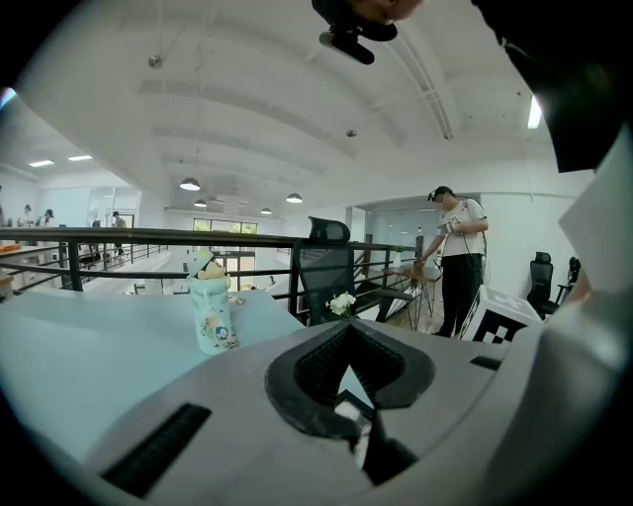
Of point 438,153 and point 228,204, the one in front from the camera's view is point 438,153.
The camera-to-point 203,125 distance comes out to 2.46 metres.
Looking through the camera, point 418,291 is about 2.41 metres away.
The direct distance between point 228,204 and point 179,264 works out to 3.27 metres.
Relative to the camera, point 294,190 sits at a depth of 6.27 metres.
